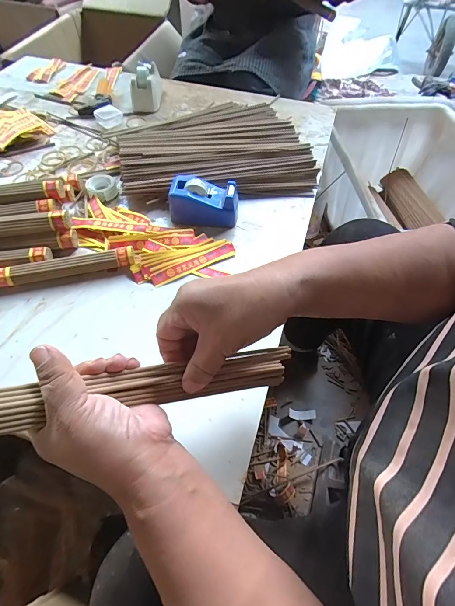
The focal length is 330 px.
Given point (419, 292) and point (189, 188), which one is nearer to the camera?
point (419, 292)

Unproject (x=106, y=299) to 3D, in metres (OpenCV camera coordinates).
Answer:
(-0.155, -0.005, 0.421)

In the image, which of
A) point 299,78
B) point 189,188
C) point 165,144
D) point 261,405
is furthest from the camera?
point 299,78

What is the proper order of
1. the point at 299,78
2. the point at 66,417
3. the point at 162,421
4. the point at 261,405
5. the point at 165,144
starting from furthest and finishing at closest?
1. the point at 299,78
2. the point at 165,144
3. the point at 261,405
4. the point at 162,421
5. the point at 66,417

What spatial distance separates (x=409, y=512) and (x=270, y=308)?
0.136m

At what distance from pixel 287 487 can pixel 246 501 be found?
0.286 feet

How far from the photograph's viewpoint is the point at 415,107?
95.1 cm

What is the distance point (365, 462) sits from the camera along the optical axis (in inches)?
8.24

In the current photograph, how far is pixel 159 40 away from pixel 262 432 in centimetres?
116.4

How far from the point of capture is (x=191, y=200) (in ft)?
1.540

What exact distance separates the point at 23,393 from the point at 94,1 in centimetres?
141.5

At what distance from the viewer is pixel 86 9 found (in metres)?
1.106

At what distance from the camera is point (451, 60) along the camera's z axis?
2098mm

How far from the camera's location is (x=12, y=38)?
165.2cm

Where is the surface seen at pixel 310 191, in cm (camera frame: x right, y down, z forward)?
(13.7, -18.4, 54.0)

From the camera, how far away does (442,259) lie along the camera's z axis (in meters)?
0.260

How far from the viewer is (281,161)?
0.542 m

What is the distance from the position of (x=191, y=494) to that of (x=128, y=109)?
0.756 m

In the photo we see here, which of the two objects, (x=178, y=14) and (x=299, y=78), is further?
(x=178, y=14)

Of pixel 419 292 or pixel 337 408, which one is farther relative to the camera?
pixel 337 408

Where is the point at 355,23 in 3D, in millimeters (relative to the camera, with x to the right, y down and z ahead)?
(718, -1576, 1839)

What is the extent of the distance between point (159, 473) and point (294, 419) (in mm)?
605

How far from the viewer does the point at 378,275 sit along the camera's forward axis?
0.251 m
